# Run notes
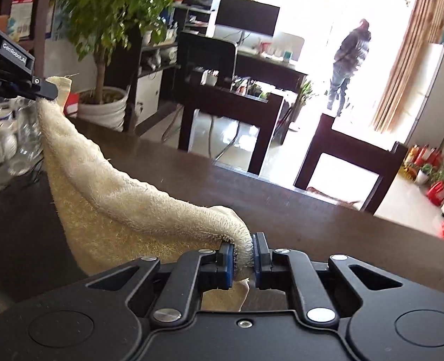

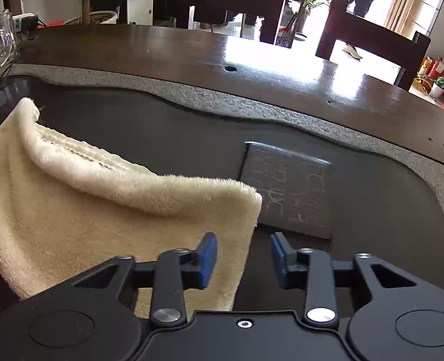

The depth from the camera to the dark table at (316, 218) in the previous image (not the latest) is 53.6 cm.
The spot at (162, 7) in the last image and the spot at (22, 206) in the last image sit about 226.1 cm from each other.
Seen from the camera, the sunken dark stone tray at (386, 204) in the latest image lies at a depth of 23.7 cm.
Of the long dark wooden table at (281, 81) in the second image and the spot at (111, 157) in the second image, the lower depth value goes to the spot at (111, 157) in the second image.
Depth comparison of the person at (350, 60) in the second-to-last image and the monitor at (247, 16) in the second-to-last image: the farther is the person.
